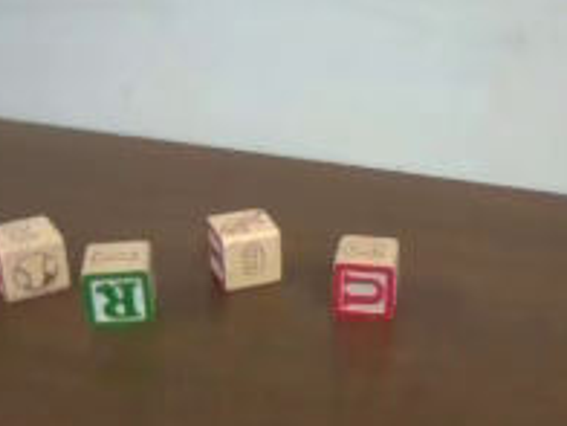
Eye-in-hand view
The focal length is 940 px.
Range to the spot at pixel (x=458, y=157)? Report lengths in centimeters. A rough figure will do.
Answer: It's roughly 63 centimeters from the lens.
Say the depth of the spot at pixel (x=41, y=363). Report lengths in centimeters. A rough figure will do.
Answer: 45 centimeters from the camera.
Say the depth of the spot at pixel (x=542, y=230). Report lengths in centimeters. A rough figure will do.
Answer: It's about 57 centimeters away.
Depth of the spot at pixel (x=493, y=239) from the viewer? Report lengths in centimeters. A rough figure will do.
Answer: 56 centimeters or so.
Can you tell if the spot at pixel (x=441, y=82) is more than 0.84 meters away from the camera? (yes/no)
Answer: no
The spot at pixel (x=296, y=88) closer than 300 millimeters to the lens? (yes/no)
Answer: no
